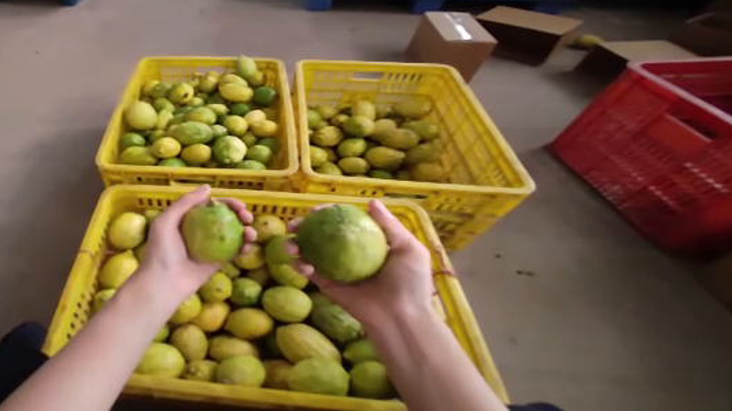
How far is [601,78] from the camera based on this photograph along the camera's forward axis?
5.972 feet

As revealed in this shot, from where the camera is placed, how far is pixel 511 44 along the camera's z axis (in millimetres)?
1781

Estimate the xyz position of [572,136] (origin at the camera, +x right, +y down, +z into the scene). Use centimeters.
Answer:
(48.3, -25.0, 142.0)

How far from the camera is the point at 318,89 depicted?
44.04 inches

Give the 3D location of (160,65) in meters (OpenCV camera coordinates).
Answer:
(-0.448, -0.432, 0.902)

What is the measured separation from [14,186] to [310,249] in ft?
2.876

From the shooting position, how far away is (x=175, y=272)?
0.327 m

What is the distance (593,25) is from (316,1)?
113.3 cm

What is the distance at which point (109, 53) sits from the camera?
1.253m

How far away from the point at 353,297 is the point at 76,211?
2.493ft

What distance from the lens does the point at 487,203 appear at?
2.927ft

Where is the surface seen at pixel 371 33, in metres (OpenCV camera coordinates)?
(0.041, -0.873, 1.731)

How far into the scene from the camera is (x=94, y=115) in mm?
990

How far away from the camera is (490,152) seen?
38.19 inches

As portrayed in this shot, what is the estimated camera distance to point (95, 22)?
138.4 centimetres

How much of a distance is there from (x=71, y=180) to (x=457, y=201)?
31.40 inches
